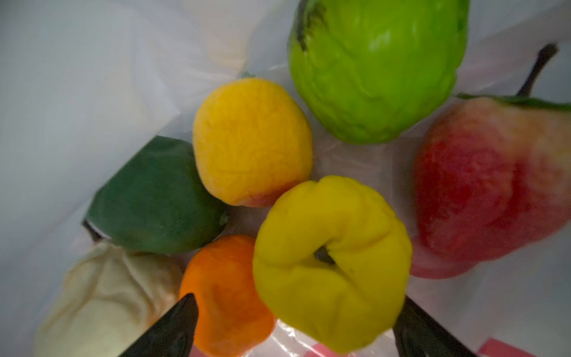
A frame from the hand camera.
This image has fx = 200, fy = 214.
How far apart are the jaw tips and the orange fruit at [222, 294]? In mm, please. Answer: roughly 33 mm
